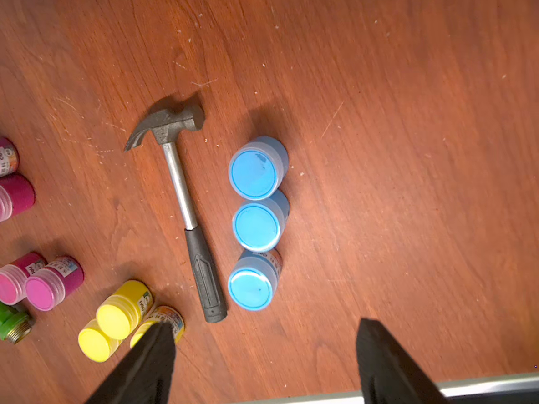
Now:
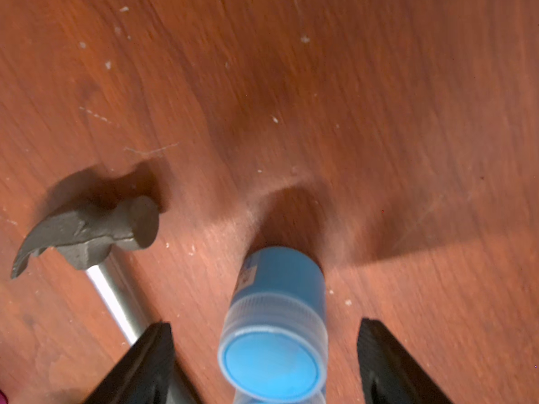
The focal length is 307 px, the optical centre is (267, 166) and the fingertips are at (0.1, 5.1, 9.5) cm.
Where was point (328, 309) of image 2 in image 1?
[290, 178]
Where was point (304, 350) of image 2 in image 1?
[270, 162]
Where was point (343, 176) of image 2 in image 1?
[295, 94]
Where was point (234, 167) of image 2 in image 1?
[244, 90]
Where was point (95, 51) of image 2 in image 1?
[185, 33]
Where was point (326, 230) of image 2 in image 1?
[288, 126]
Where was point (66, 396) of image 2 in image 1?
[126, 268]
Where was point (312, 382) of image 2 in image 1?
[272, 184]
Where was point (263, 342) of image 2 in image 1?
[250, 158]
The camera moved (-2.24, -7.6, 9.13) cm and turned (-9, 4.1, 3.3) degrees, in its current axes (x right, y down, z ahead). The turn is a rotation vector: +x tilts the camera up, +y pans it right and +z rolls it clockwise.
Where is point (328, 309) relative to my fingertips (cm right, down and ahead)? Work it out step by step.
Match in image 1: (290, 178)
Lens distortion: small
Corrected for the turn = (290, 178) rotated by (9, -4.1, -3.3) degrees = (267, 129)
Parallax in y = 129 − 309 = -180 px
Pixels from centre = 129 − 166 = -37 px
Depth = (focal length × move down − pixels from centre × move ahead) ÷ parallax = (307 × (-7.6) − (-37) × 9.13) ÷ (-180) = (-2333.2 − (-337.81)) ÷ (-180) = -1995.39 ÷ (-180) = 11.1 cm
Right of the camera ≈ 2.2 cm
Down from the camera ≈ 4.8 cm
Offset = (right, down, depth) − fingertips = (2.2, 4.8, 11.1) − (0.1, 5.1, 9.5) = (2.1, -0.3, 1.6) cm
Between the fingers? no
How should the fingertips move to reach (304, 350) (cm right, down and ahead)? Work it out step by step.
Match in image 1: (270, 162)
Lens distortion: small
Corrected for the turn = (270, 162) rotated by (9, -4.1, -3.3) degrees = (246, 114)
Parallax in y = 114 − 350 = -236 px
Pixels from centre = 114 − 166 = -52 px
Depth = (focal length × move down − pixels from centre × move ahead) ÷ parallax = (307 × (-7.6) − (-52) × 9.13) ÷ (-236) = (-2333.2 − (-474.76)) ÷ (-236) = -1858.44 ÷ (-236) = 7.9 cm
Right of the camera ≈ 1.0 cm
Down from the camera ≈ 4.4 cm
Offset = (right, down, depth) − fingertips = (1.0, 4.4, 7.9) − (0.1, 5.1, 9.5) = (0.9, -0.7, -1.6) cm
Between the fingers? maybe
